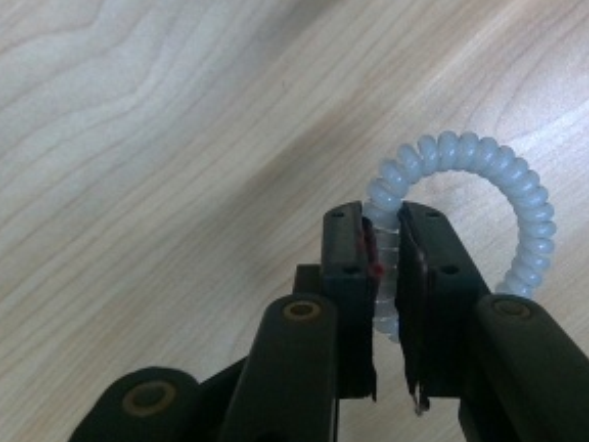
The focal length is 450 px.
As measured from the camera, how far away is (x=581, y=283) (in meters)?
0.16

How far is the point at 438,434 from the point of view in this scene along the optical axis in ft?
0.55

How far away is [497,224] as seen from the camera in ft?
0.51

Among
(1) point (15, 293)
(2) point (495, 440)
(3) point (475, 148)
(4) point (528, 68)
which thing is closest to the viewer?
(2) point (495, 440)

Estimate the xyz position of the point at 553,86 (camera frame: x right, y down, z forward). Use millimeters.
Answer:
(91, -47, 148)

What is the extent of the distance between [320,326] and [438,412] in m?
0.12

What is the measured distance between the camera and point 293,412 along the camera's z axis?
2.11 inches

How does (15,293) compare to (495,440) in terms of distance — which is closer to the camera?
(495,440)

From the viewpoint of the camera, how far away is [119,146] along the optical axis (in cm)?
16.0

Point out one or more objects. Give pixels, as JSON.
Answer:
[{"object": "white coil ring", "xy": [508, 187]}]

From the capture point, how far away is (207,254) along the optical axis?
16.3 cm

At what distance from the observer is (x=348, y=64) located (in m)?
0.15

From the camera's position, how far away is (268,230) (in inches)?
6.33

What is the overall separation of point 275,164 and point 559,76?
105 mm

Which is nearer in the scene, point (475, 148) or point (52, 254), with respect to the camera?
point (475, 148)

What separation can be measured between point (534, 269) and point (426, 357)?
0.174 feet

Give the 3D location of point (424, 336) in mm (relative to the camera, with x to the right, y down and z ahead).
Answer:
(24, 21, 79)

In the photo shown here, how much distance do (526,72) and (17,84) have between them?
0.17 meters
